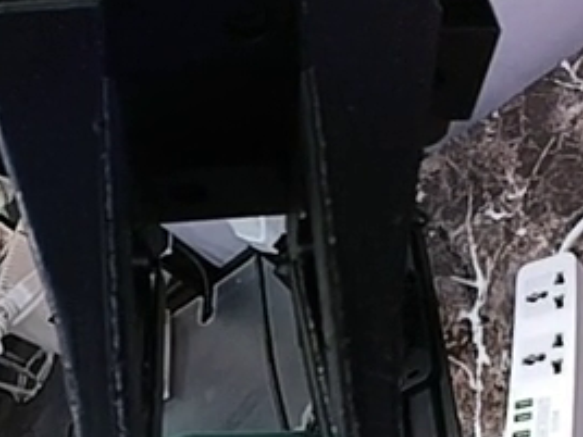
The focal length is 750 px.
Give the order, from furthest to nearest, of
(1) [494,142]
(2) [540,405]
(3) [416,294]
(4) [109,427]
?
(1) [494,142] > (3) [416,294] > (2) [540,405] > (4) [109,427]

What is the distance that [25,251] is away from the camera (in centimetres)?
103.8

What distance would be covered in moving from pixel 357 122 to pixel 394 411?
0.038m

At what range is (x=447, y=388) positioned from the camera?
1.805 ft

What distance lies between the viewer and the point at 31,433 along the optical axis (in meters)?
2.879

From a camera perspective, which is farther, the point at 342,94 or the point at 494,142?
the point at 494,142

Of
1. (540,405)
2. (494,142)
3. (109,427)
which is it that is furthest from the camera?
(494,142)

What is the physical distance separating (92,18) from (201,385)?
2.392 ft

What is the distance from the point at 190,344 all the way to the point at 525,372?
1.562ft

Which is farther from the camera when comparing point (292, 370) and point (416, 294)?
point (292, 370)

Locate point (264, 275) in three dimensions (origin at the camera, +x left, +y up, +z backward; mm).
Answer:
(30, -63, -835)

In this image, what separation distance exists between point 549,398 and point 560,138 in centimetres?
26.3

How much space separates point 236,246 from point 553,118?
41.8 cm

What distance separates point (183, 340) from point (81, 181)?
80.3 centimetres

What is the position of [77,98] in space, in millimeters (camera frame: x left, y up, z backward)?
(28, 16, -94)

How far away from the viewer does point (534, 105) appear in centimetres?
66.8

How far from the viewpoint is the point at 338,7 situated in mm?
100

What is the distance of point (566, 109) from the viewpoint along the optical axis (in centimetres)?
63.1

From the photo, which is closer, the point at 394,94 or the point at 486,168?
the point at 394,94

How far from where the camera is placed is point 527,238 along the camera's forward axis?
0.580 metres

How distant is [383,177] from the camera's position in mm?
97

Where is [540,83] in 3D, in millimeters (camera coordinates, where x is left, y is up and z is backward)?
(-237, 129, -679)

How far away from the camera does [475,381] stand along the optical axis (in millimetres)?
534
